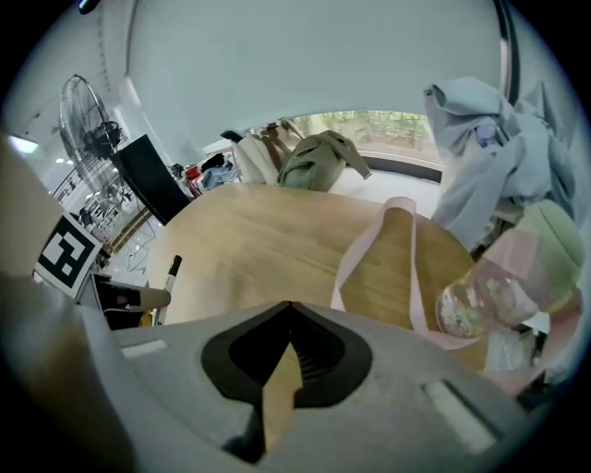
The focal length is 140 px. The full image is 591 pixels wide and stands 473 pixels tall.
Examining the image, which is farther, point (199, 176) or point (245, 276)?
point (199, 176)

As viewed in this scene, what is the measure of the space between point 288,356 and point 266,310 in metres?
0.123

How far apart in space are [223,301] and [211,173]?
862 mm

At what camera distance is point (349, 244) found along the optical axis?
239 mm

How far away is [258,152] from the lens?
0.424 m

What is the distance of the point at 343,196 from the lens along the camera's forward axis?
1.096 feet

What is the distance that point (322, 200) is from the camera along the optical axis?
34.3 centimetres

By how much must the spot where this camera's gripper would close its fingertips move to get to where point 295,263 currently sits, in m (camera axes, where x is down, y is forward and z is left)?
(0.002, 0.133, -0.012)

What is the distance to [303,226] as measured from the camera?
0.968ft

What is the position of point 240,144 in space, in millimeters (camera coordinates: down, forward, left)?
(-289, 396, 172)

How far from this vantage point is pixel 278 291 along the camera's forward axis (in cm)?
21.2

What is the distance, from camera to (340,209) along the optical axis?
0.305 m

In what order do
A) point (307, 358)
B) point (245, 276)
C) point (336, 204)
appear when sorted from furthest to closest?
1. point (336, 204)
2. point (245, 276)
3. point (307, 358)

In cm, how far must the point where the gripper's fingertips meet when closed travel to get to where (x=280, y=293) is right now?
11.2

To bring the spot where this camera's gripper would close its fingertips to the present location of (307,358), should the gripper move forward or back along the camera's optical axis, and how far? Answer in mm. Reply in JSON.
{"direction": "back", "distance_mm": 25}

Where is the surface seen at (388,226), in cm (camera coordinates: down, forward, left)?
(-1.1, 23.9, -18.5)

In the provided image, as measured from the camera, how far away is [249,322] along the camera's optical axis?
0.071m

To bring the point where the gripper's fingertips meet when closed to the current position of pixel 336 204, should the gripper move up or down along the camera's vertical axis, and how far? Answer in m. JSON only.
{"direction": "up", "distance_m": 0.120}

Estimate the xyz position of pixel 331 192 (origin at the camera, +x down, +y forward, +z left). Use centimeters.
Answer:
(-14.1, 47.0, -13.7)

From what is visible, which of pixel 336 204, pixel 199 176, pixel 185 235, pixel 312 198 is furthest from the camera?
pixel 199 176

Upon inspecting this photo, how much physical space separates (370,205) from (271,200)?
0.883 ft

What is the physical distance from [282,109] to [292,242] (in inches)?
23.31

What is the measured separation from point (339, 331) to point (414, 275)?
0.604 ft

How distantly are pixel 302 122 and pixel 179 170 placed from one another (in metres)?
1.837

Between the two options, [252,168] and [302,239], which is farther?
[252,168]

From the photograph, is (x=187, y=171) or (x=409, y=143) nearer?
(x=409, y=143)

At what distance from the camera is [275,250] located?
0.883 ft
